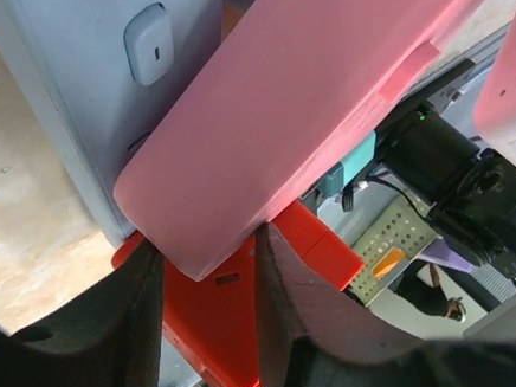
(1) You're trying to reach the blue-grey power strip at (91, 26). Move left or right?
(a) left (b) right
Solution: a
